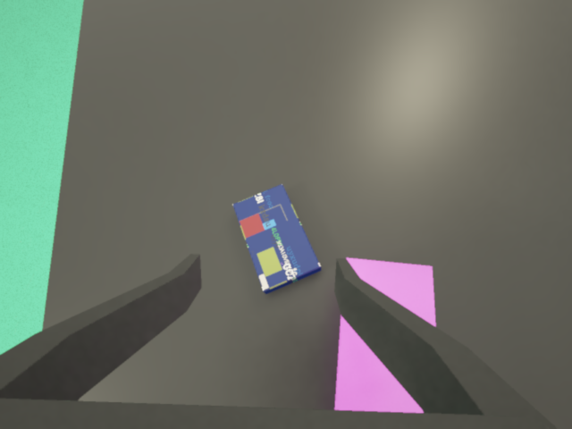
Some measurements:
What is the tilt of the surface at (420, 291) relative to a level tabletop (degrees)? 0°
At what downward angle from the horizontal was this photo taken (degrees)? 63°
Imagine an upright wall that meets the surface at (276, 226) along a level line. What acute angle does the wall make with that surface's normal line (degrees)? 0°
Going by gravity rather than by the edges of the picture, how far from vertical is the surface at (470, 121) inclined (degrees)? 90°
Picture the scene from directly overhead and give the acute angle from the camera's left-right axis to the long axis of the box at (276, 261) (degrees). 68°
